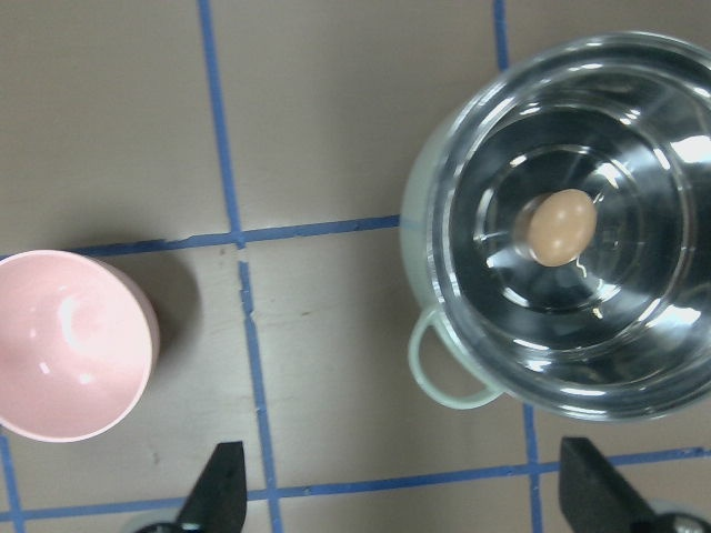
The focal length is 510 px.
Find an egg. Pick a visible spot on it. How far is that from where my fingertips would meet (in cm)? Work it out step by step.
Where the fingertips would meet: pixel (398, 452), depth ≈ 16.0 cm
Egg: pixel (561, 227), depth ≈ 37.9 cm
Forward = object depth − fingertip depth = 37.9 − 16.0 = 21.9 cm
Right of the fingertips ≈ 13.6 cm
Down from the fingertips ≈ -8.7 cm
Total distance = √(forward² + right² + down²) = √(21.9² + 13.6² + (-8.7)²) = 27.2 cm
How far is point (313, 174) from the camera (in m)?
0.450
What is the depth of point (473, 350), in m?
0.328
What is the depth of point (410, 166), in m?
0.449
